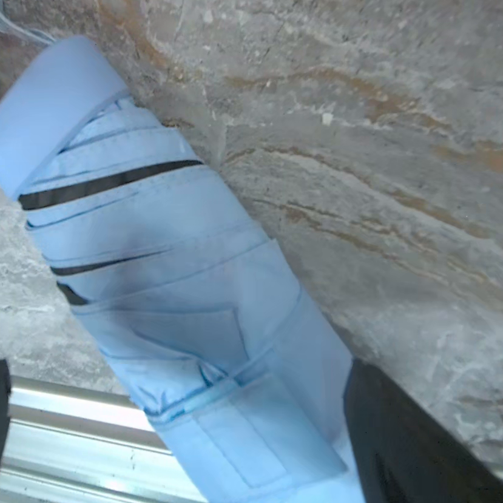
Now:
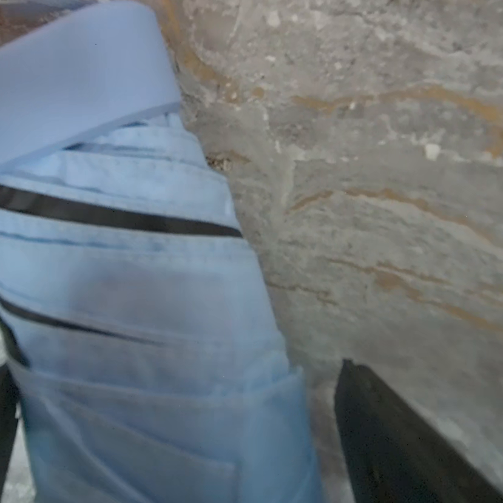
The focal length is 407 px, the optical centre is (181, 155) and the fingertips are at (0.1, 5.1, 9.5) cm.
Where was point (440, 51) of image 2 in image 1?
[332, 42]
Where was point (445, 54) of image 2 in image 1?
[336, 44]
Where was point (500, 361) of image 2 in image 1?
[376, 273]
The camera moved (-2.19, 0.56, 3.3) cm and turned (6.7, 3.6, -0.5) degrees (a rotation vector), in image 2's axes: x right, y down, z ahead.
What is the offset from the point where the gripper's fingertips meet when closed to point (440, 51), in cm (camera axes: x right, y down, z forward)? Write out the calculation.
Same point in image 1: (332, 42)
Lens distortion: small
With the camera's turn undone = (332, 42) rotated by (-6.7, -3.6, 0.5) degrees = (301, 95)
Disparity in x = 301 − 440 = -139 px
Pixels from centre = 301 − 181 = 120 px
Depth = (focal length × move right − pixels from centre × move ahead) ÷ disparity = (407 × (-2.19) − 120 × 3.3) ÷ (-139) = (-891.33 − 396) ÷ (-139) = -1287.33 ÷ (-139) = 9.3 cm
Right of the camera ≈ 5.9 cm
Down from the camera ≈ -2.2 cm
Offset = (right, down, depth) − fingertips = (5.9, -2.2, 9.3) − (0.1, 5.1, 9.5) = (5.8, -7.3, -0.2) cm
Between the fingers? no
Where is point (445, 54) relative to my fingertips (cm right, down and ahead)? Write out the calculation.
Same point in image 1: (336, 44)
Lens distortion: small
With the camera's turn undone = (336, 44) rotated by (-6.7, -3.6, 0.5) degrees = (305, 97)
Disparity in x = 305 − 445 = -140 px
Pixels from centre = 305 − 181 = 124 px
Depth = (focal length × move right − pixels from centre × move ahead) ÷ disparity = (407 × (-2.19) − 124 × 3.3) ÷ (-140) = (-891.33 − 409.2) ÷ (-140) = -1300.53 ÷ (-140) = 9.3 cm
Right of the camera = (x − centre x) × depth ÷ focal length = (445 − 181) × 9.3 ÷ 407 = 6.0 cm
Down from the camera = (y − centre y) × depth ÷ focal length = (54 − 155) × 9.3 ÷ 407 = -2.3 cm
Offset = (right, down, depth) − fingertips = (6.0, -2.3, 9.3) − (0.1, 5.1, 9.5) = (5.9, -7.4, -0.2) cm
Between the fingers? no
